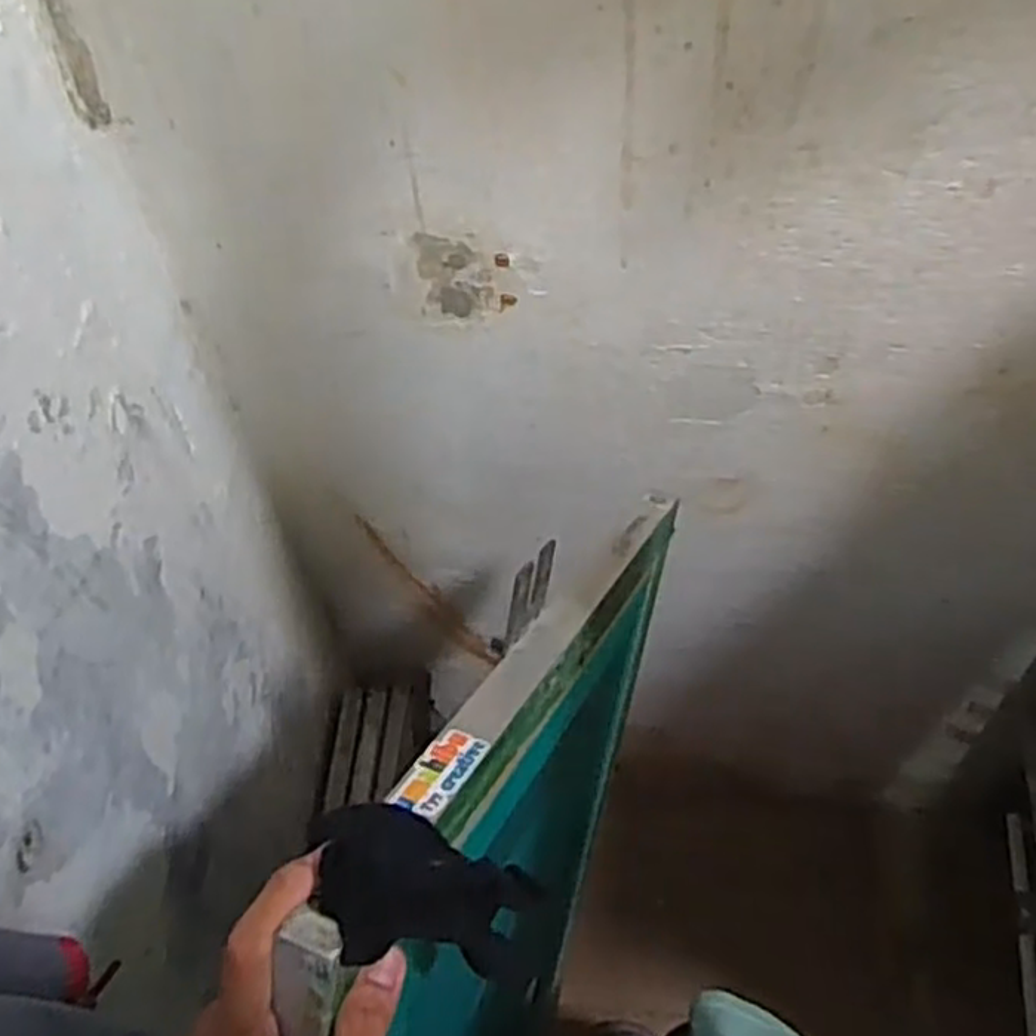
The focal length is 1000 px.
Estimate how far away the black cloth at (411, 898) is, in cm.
38.7
